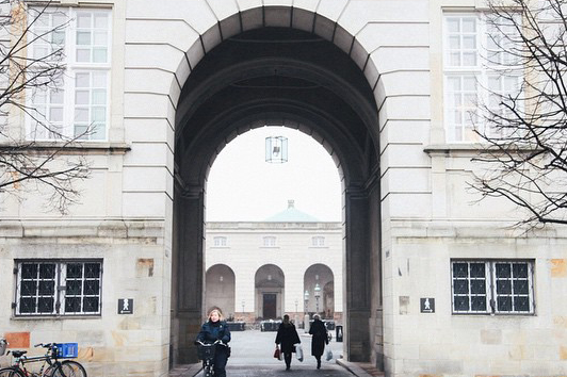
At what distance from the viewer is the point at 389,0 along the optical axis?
1810 centimetres

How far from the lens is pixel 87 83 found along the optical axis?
17.8 meters

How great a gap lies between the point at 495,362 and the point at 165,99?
9077 mm

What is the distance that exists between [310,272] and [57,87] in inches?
2448

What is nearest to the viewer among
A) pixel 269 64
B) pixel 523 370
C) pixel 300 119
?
pixel 523 370

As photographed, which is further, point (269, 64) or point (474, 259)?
point (269, 64)

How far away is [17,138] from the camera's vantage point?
17242 mm

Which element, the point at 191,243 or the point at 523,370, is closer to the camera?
the point at 523,370

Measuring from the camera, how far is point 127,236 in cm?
1702

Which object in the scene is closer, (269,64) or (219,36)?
(219,36)

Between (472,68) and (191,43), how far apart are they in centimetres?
634

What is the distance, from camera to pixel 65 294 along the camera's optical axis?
1692 centimetres

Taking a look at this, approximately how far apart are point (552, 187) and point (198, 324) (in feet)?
45.0

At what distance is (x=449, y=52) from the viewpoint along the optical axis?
18.1m

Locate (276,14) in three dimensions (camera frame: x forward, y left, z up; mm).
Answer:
(18554, 159, 4026)

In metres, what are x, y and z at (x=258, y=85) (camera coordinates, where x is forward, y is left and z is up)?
(27.71, 0.86, 3.55)

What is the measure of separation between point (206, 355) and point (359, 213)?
45.1ft

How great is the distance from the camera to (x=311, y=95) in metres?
27.9

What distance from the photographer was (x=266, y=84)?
90.8ft

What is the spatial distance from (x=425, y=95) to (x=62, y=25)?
790cm

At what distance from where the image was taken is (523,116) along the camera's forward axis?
1765 centimetres

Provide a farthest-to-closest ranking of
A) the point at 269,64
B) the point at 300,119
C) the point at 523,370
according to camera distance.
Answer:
the point at 300,119 > the point at 269,64 > the point at 523,370

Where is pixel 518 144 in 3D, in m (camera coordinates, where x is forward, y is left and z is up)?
(17.40, -5.12, 0.96)
